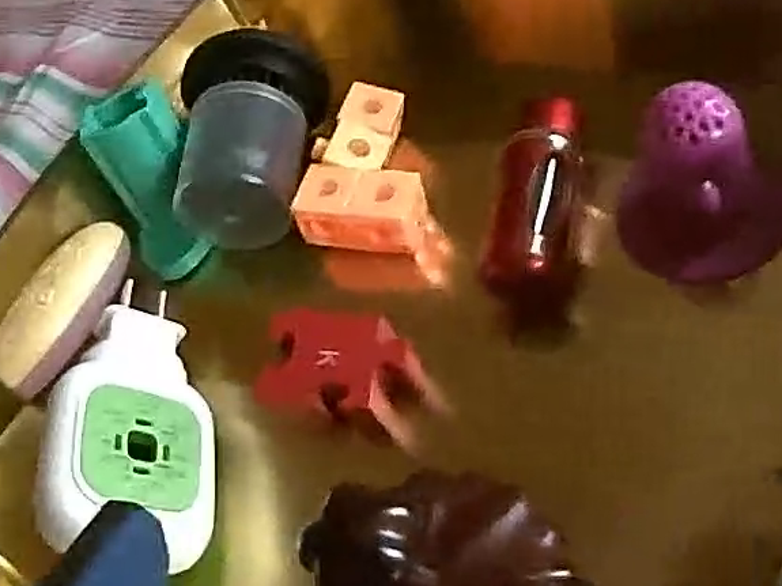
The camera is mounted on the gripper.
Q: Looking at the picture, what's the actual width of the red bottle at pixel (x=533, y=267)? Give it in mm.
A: approx. 26 mm
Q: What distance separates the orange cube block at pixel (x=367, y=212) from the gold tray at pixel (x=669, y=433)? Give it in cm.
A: approx. 11.4 cm
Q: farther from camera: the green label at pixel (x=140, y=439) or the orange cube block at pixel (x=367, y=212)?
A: the orange cube block
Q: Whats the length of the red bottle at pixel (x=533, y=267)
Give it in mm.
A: approx. 73 mm
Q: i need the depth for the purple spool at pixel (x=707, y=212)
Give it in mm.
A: approx. 231 mm
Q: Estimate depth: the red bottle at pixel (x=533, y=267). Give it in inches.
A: approx. 9.3 in
